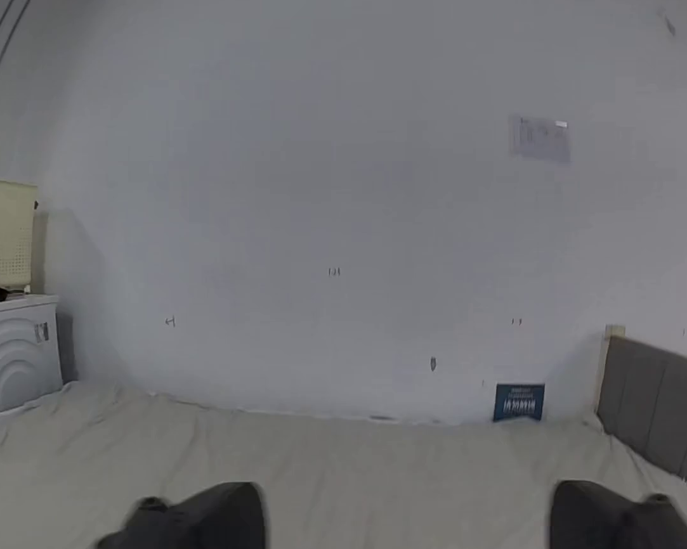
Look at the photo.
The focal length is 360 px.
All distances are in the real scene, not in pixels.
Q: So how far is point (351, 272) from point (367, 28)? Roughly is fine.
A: Just about 92 cm.
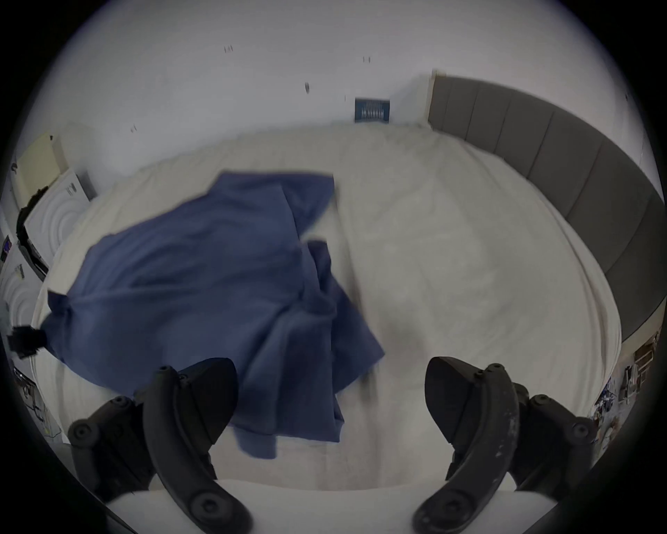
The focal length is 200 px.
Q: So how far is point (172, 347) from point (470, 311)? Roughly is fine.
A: Just about 34 cm.
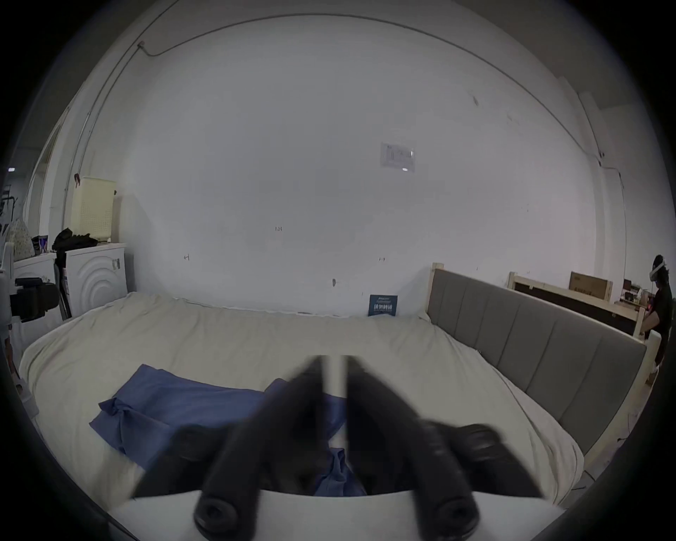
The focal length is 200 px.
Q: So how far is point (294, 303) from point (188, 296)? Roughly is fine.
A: Just about 74 cm.
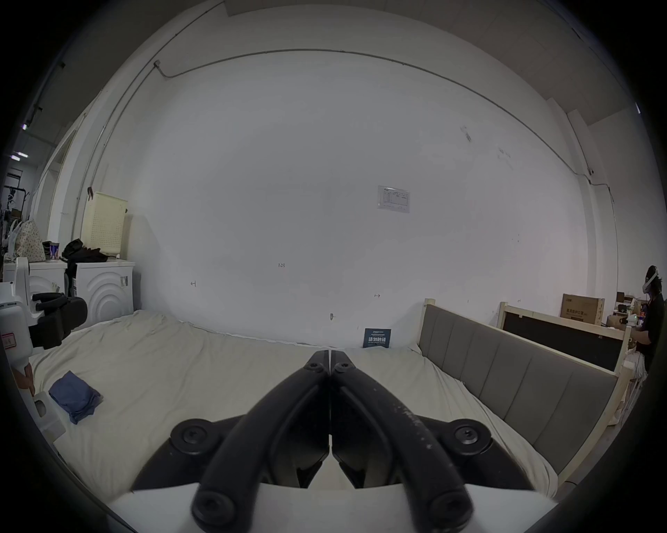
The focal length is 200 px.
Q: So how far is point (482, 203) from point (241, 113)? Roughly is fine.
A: Just about 204 cm.
